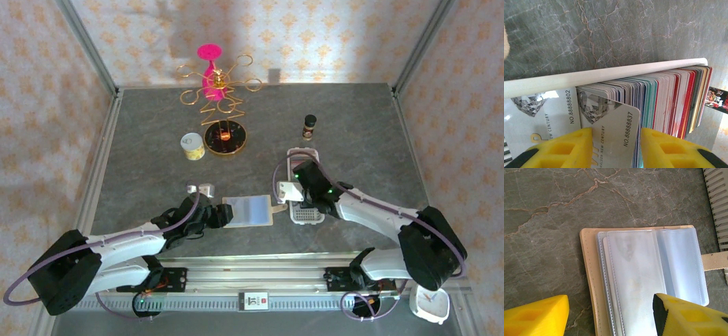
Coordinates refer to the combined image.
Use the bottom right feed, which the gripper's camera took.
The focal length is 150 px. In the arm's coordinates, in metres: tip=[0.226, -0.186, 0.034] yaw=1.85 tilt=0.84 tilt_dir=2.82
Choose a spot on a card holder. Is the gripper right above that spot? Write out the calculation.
Card holder: at (639, 269)
Where the gripper would land: (598, 298)
Gap right in the image: about 0.040 m
Gap up in the image: about 0.022 m
Image right, in the arm's axes = (cos(yaw), sin(yaw)) = (cos(1.85), sin(1.85)) = (-0.276, 0.961)
Image up, in the arm's axes = (-sin(yaw), cos(yaw)) = (-0.961, -0.276)
Move = gap right * image right + gap up * image up = 0.040 * (-0.276, 0.961) + 0.022 * (-0.961, -0.276) = (-0.032, 0.032) m
New position = tip + move = (0.226, -0.186) + (-0.032, 0.032) = (0.194, -0.154) m
Distance to move = sqrt((-0.032)^2 + 0.032^2) = 0.045 m
Lined up (within 0.02 m)? 0.045 >= 0.02, so no
